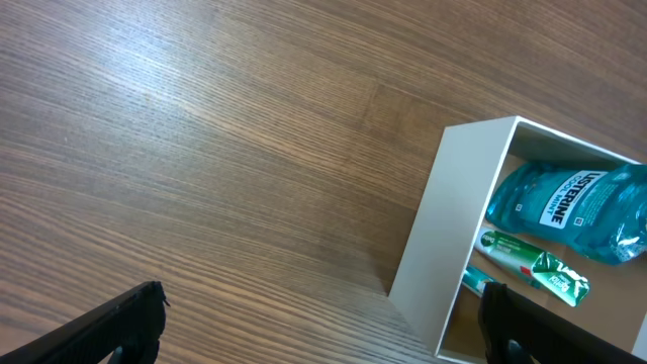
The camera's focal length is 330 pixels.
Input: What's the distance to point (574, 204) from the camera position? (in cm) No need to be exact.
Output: 25 cm from the camera.
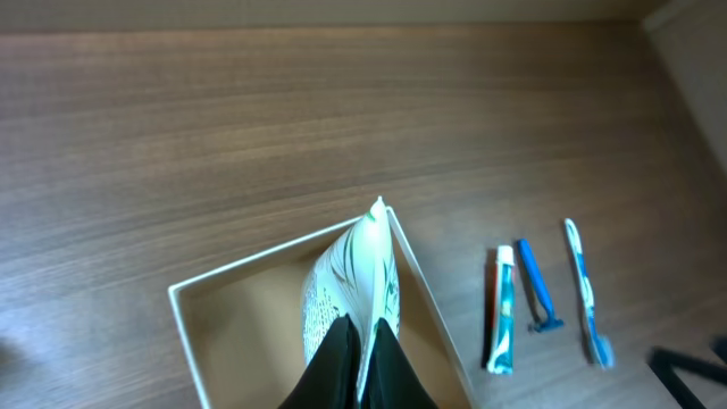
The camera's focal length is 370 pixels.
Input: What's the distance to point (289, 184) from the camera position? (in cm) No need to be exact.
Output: 41 cm from the camera.
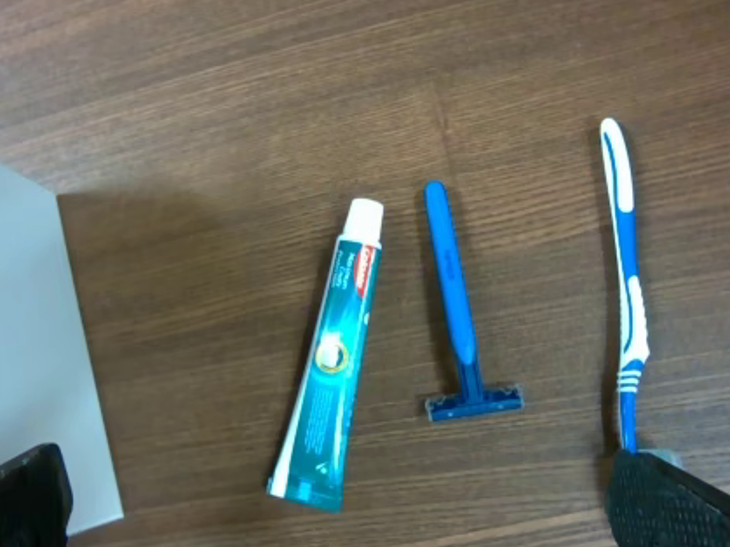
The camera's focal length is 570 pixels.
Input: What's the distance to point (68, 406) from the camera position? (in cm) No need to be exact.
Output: 27 cm from the camera.
